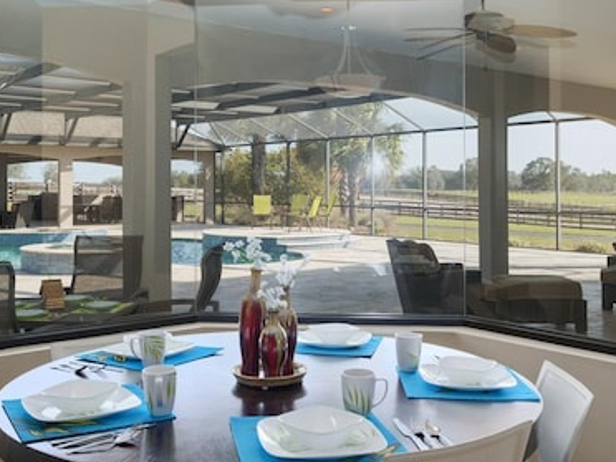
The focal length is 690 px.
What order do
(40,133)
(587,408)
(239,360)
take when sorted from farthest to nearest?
(40,133), (239,360), (587,408)

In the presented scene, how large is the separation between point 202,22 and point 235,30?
0.19m

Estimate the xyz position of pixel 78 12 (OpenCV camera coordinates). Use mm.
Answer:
(-1151, -1097, 3419)

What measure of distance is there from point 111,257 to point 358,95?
158cm

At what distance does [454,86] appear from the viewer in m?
3.73

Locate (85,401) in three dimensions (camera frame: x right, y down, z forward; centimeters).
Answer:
(-59, 45, 185)

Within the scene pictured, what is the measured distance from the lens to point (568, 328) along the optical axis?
336 centimetres

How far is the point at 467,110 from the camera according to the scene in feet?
12.2

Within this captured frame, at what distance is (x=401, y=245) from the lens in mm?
3854

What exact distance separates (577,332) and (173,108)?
237cm

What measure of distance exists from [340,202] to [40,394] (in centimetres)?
222

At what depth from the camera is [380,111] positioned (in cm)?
378

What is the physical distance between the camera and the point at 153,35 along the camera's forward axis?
3.69 m

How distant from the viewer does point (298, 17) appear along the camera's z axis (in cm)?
378

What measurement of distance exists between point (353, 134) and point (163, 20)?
3.97 feet

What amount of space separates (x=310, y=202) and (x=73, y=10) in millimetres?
1577

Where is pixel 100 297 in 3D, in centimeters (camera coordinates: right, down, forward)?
(-107, 34, 359)

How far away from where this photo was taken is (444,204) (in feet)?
12.4

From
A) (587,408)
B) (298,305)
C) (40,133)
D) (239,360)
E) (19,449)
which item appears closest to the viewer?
(19,449)

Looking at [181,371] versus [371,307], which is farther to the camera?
[371,307]

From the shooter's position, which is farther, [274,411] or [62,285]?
[62,285]

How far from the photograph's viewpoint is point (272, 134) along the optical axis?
3.83m

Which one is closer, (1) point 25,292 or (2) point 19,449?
(2) point 19,449
